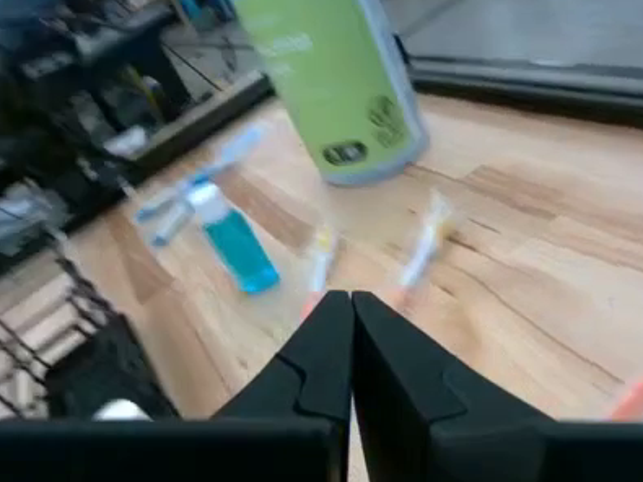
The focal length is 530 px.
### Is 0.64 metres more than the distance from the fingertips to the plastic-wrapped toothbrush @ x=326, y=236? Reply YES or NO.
YES

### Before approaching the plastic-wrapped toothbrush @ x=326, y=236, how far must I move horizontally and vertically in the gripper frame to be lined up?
right 0.011 metres, down 0.107 metres

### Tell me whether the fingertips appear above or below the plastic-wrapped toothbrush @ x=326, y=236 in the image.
below

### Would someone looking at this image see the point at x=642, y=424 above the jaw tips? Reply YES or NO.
NO

